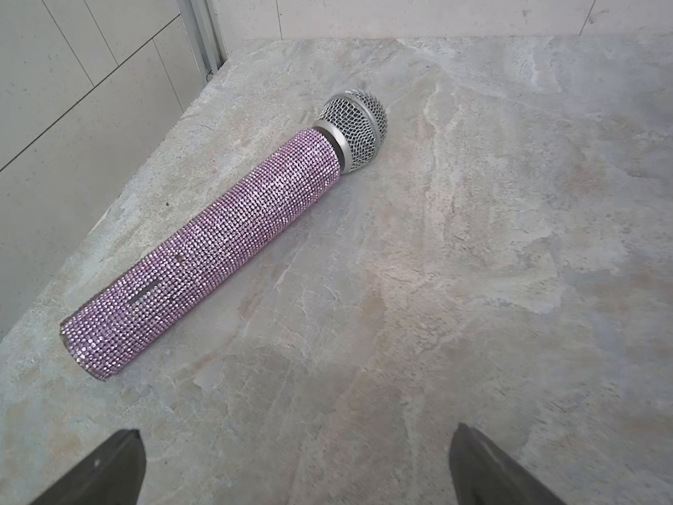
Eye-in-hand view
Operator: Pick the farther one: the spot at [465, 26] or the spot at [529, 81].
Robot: I think the spot at [465, 26].
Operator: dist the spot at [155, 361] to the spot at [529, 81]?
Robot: Looks like 34.9 centimetres.
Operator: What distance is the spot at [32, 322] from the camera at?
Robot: It's roughly 19.4 centimetres from the lens.
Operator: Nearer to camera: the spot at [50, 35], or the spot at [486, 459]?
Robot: The spot at [486, 459], I think.
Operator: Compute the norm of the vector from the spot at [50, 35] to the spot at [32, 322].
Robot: I get 20.8 centimetres.
